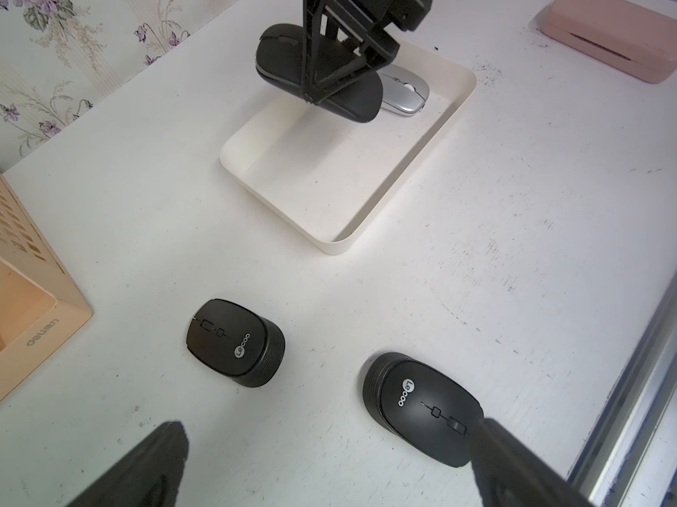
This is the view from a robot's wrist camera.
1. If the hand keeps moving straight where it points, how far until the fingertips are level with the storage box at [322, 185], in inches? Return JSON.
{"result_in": 11.6}
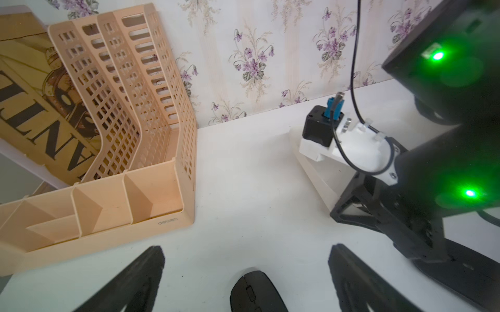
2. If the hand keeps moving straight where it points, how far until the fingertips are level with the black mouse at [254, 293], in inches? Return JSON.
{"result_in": 2.1}
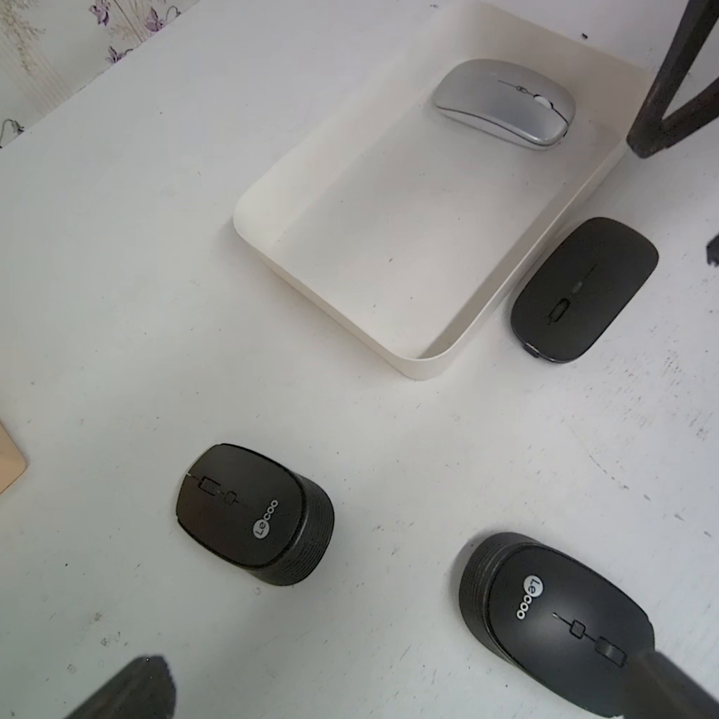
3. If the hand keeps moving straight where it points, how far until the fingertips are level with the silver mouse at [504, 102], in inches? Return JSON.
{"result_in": 14.6}
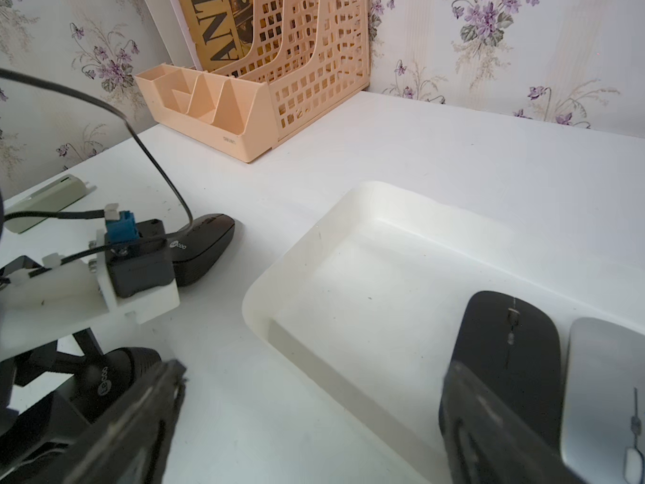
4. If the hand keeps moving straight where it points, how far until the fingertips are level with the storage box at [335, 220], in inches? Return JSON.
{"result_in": 8.4}
